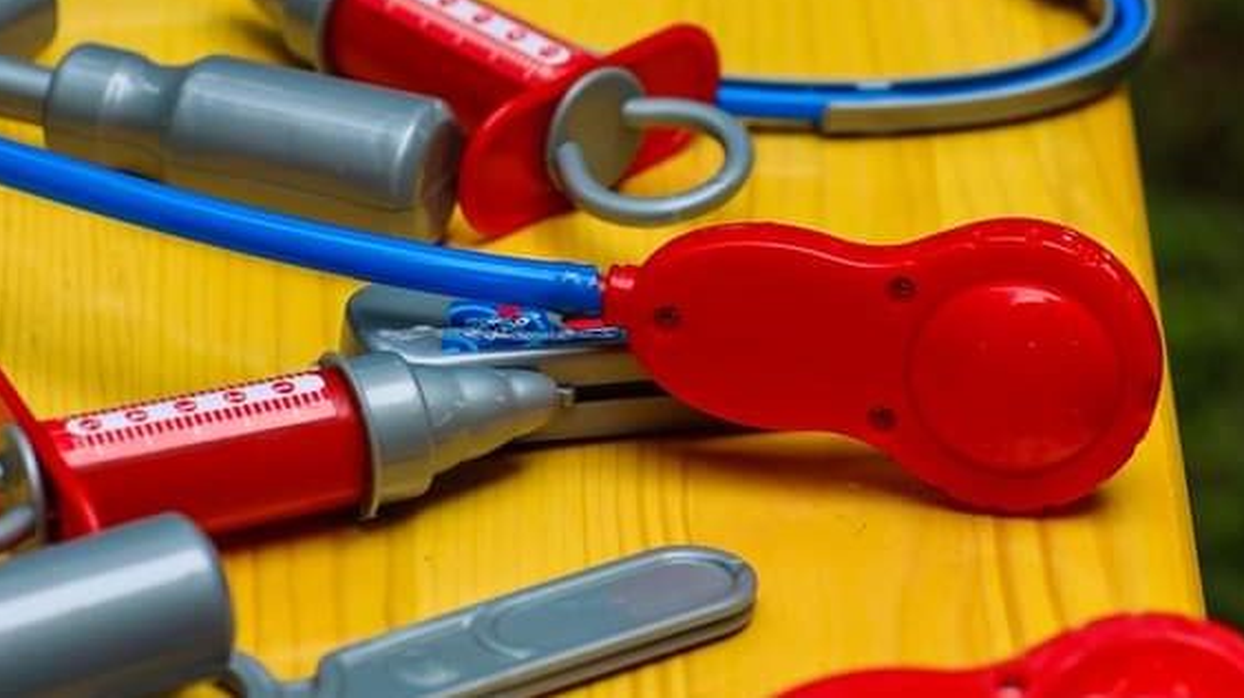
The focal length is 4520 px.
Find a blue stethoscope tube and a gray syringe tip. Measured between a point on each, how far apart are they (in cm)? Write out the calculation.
Blue stethoscope tube: pixel (135, 191), depth ~ 71.5 cm
Gray syringe tip: pixel (440, 418), depth ~ 68.3 cm
Difference in the image plane ~ 5.9 cm
Depth difference = 71.5 - 68.3 = 3.2 cm
Total distance = sqrt(difference in the image plane**2 + depth difference**2) = sqrt(5.9**2 + 3.2**2) = 6.7 cm
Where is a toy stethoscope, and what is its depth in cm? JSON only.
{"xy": [708, 303], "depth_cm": 69.0}
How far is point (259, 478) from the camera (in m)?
0.68
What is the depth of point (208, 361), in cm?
72.2
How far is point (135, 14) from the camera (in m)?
0.80
